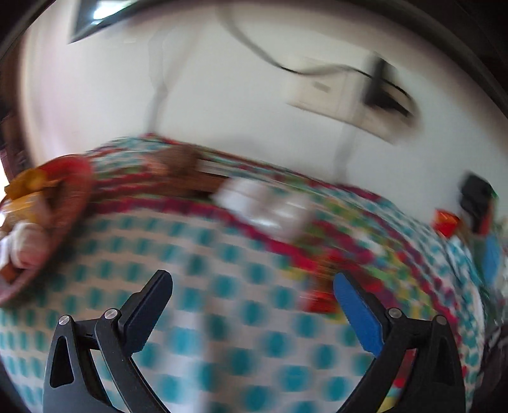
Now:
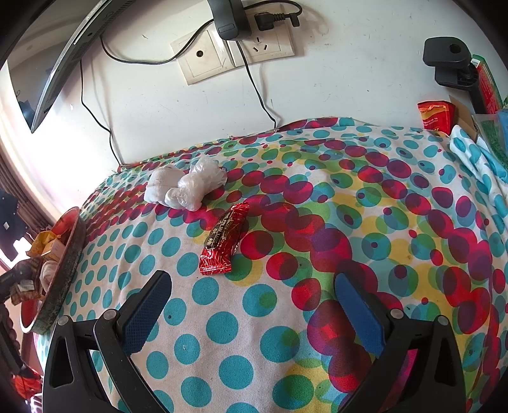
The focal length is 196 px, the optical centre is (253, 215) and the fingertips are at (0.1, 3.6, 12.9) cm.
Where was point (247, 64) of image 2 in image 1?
[355, 125]
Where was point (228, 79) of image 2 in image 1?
[330, 125]
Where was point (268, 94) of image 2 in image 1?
[352, 157]
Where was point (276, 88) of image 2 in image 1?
[360, 156]
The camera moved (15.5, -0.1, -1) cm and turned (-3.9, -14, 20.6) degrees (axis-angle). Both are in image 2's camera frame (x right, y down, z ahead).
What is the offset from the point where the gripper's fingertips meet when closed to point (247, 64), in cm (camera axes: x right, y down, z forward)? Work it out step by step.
In image 1: (355, 125)
Lens distortion: too large to triangulate
Depth by eye ≈ 20.9 cm
Right of the camera ≈ -0.9 cm
Down from the camera ≈ -20.8 cm
Offset = (right, down, depth) - fingertips = (-0.9, -20.8, 20.9) - (0.1, 3.6, 12.9) = (-1.0, -24.4, 8.0) cm
Between the fingers? no
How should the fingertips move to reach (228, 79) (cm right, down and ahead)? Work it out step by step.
In image 1: (330, 125)
Lens distortion: too large to triangulate
Depth by eye ≈ 23.8 cm
Right of the camera ≈ -3.8 cm
Down from the camera ≈ -20.3 cm
Offset = (right, down, depth) - fingertips = (-3.8, -20.3, 23.8) - (0.1, 3.6, 12.9) = (-3.9, -23.9, 10.9) cm
Between the fingers? no
